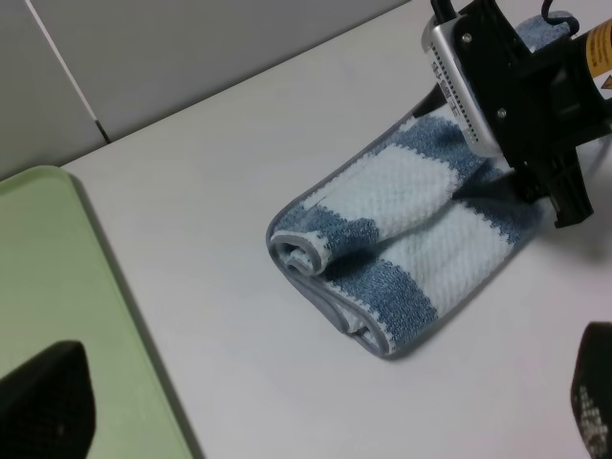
Operator: Estimate how far from the lens the spot at pixel (121, 70) is. Report lengths in cm.
Robot: About 55 cm.
Operator: is the spot at pixel (513, 267) nearer to camera compared to the spot at pixel (373, 79)
True or false?
Robot: True.
Operator: Is it the case that the spot at pixel (518, 364) is closer to the camera than the spot at pixel (104, 305)? True or false?
Robot: True.
Operator: In this picture, how far from the camera is the spot at pixel (200, 49), in cm?
Robot: About 58 cm.
Operator: Along the viewing direction, how far away is the spot at pixel (199, 154), in cm?
Robot: About 58 cm.
Operator: Estimate the true distance between the spot at pixel (200, 49) and the spot at pixel (199, 154). Report lengths in cm.
Robot: About 10 cm.
Operator: Tell me how far it is between the spot at pixel (513, 267) and the spot at pixel (518, 364). Report lengths in cm.
Robot: About 38 cm.
Operator: How far from the spot at pixel (373, 79) is the spot at pixel (104, 305), in cm?
Robot: About 35 cm.
